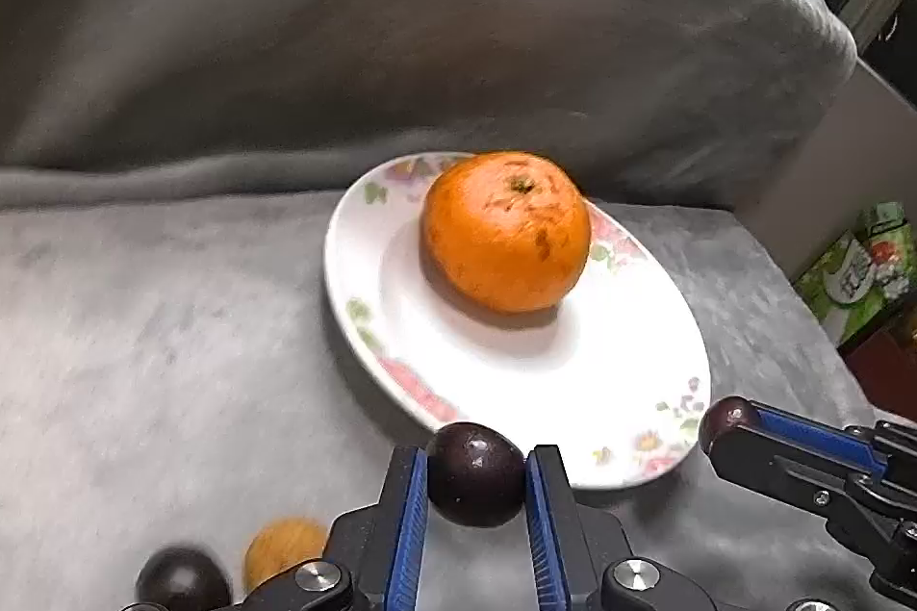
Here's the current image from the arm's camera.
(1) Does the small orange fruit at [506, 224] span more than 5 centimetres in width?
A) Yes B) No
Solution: A)
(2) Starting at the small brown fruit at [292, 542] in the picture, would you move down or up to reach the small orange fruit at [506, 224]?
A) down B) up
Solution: B)
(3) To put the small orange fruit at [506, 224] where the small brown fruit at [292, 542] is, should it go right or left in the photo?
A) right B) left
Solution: B)
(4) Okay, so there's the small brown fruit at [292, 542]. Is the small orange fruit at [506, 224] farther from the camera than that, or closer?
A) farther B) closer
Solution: A)
